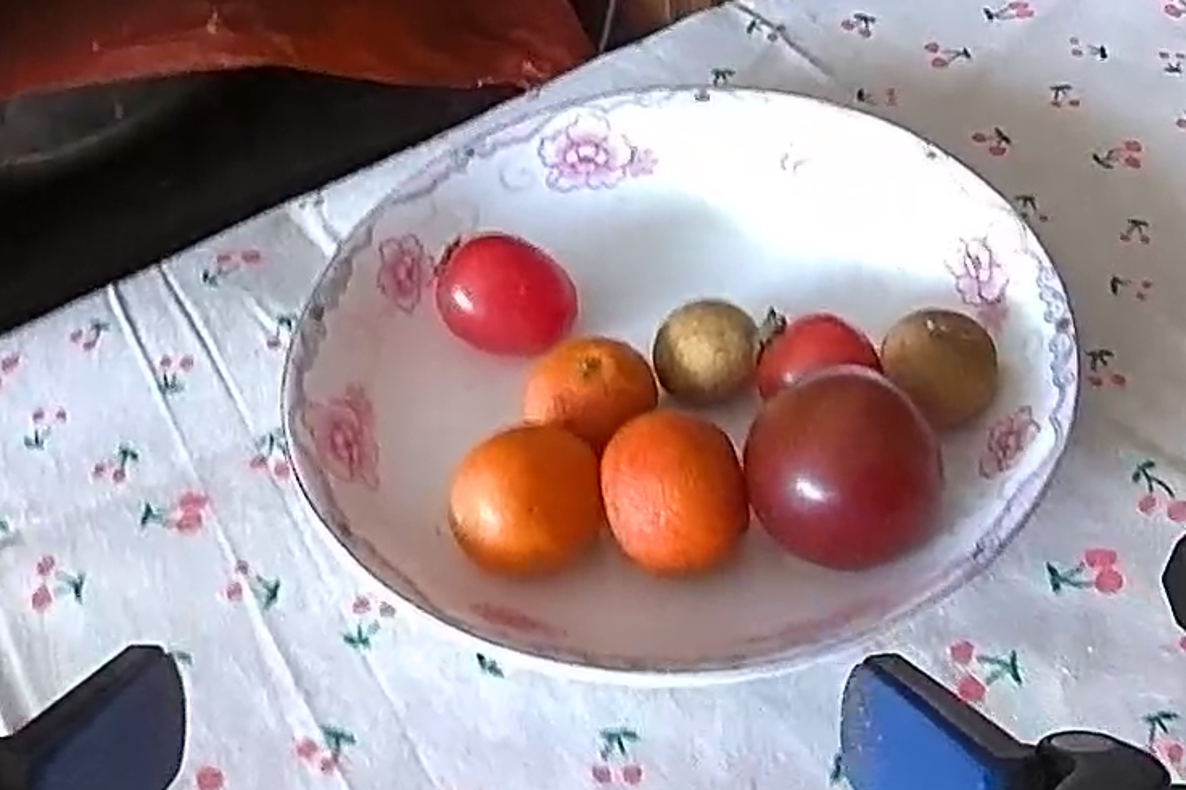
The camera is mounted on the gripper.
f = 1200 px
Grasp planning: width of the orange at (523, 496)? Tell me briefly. Around 0.030 metres across.
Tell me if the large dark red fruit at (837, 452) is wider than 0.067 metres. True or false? False.
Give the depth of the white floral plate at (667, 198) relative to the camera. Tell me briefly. Estimated at 0.320 metres.
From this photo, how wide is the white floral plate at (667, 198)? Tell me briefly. 0.175 metres wide.
